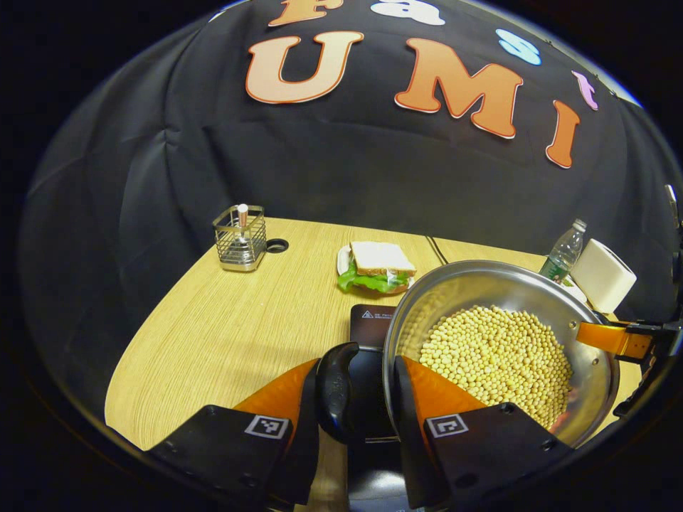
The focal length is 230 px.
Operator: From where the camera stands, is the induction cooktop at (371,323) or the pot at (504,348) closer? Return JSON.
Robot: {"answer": "pot"}
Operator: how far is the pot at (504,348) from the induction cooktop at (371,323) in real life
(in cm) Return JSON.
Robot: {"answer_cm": 15.2}
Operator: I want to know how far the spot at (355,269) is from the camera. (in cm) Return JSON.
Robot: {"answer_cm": 38.3}
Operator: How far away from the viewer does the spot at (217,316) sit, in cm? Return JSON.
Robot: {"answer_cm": 29.6}
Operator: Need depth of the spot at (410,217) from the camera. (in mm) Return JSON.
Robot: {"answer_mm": 603}
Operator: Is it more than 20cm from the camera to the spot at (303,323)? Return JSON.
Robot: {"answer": true}
